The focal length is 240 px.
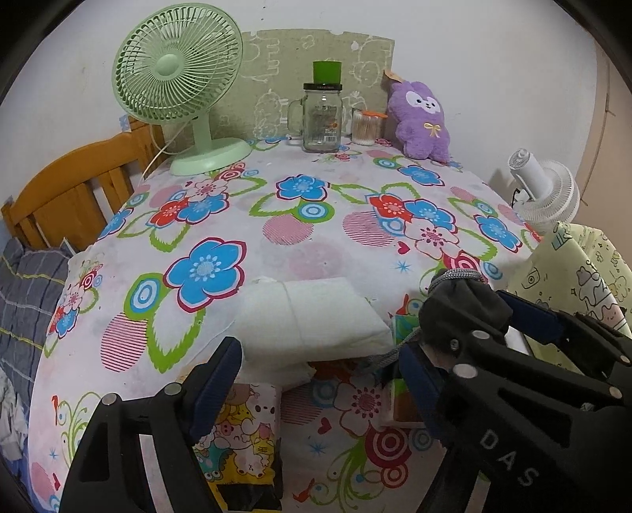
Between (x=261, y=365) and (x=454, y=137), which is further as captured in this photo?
(x=454, y=137)

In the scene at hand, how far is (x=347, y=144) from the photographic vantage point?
485mm

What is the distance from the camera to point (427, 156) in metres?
0.443

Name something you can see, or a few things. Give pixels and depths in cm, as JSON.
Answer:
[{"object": "white folded cloth", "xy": [312, 320], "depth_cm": 13.6}, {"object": "cartoon packet", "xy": [241, 430], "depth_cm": 9.6}]

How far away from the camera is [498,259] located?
23.5 cm

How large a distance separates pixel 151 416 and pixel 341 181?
35.2 centimetres

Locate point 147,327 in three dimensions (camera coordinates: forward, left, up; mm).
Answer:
(167, 146, -44)

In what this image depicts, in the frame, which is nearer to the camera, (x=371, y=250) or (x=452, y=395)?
(x=452, y=395)

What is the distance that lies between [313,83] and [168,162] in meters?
0.363

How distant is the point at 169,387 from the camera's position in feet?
0.228

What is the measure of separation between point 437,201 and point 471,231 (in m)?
0.075

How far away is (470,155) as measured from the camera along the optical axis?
595 mm

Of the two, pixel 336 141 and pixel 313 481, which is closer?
pixel 313 481

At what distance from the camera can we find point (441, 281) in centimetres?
14.0

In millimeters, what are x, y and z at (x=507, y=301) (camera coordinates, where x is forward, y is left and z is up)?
(118, -118, -16)

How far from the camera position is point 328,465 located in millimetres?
110

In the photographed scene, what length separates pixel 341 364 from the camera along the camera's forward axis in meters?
0.156

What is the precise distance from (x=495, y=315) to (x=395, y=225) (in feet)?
0.602
